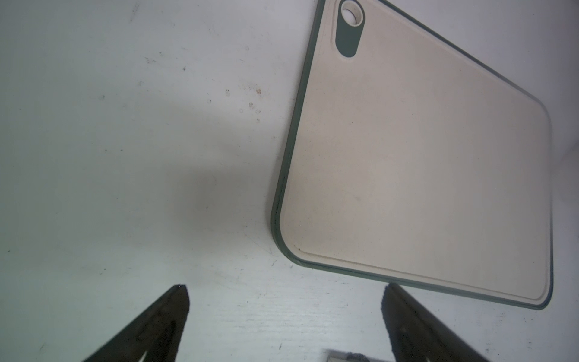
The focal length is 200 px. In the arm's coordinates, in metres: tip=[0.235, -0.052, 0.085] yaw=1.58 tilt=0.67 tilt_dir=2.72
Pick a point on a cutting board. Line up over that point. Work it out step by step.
Cutting board: at (413, 195)
Spot straight below the gripper: (259, 255)
Gap right in the picture ≈ 0.165 m
Gap up in the picture ≈ 0.047 m
Picture right, in the arm's axes = (cos(yaw), sin(yaw)) = (cos(1.58), sin(1.58)) = (-0.009, 1.000)
Picture up, in the arm's axes = (-sin(yaw), cos(yaw)) = (-1.000, -0.009)
Move = gap right × picture right + gap up × picture up = 0.165 × (-0.009, 1.000) + 0.047 × (-1.000, -0.009) = (-0.048, 0.165) m
Target = tip + move = (0.235, -0.052) + (-0.048, 0.165) = (0.187, 0.113) m
Length of the move = √((-0.048)² + 0.165²) = 0.172 m
Lined up to begin with (within 0.02 m)? 0.172 ≥ 0.02, so no
